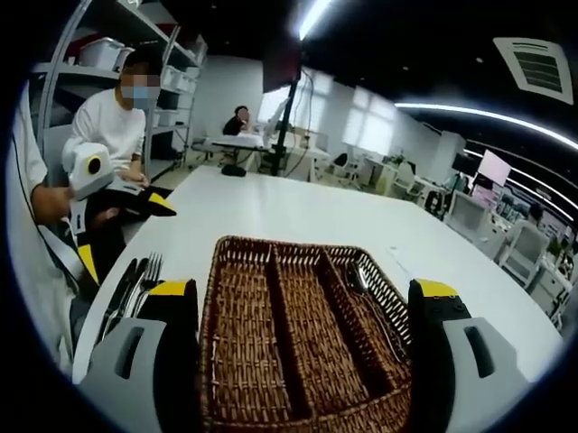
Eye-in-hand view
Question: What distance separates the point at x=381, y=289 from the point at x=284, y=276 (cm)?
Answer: Best guess: 15.7 cm.

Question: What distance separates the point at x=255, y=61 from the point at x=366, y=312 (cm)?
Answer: Best guess: 448.5 cm.

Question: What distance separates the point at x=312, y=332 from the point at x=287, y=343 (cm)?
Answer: Best guess: 5.1 cm.

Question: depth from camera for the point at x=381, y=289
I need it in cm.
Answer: Close to 26.1 cm.

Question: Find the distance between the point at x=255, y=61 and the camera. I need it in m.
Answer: 3.220 m.

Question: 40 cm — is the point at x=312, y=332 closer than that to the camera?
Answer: Yep

